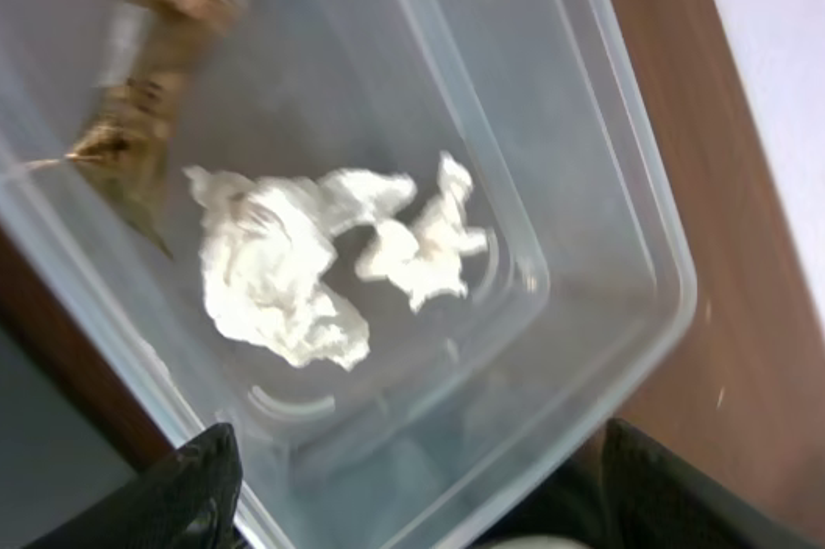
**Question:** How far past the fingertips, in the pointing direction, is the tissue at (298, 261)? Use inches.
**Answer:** 4.0 inches along the approach axis.

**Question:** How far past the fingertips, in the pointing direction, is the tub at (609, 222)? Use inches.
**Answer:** 5.5 inches along the approach axis.

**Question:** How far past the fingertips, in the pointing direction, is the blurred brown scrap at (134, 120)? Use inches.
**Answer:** 4.5 inches along the approach axis.

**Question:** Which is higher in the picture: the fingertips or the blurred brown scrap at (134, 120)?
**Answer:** The blurred brown scrap at (134, 120) is higher in the picture.

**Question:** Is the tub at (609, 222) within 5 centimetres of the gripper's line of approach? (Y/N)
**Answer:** N

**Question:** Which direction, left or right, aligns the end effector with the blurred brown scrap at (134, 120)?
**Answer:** Left, as far as I can tell.

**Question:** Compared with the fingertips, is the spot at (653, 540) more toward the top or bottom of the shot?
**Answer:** The spot at (653, 540) is nearer the bottom of the shot than the fingertips.

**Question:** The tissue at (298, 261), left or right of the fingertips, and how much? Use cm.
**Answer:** I'd say 4.6 centimetres to the left.

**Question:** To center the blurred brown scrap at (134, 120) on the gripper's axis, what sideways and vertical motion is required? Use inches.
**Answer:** You'd move 4.1 inches to the left and 1.6 inches up.

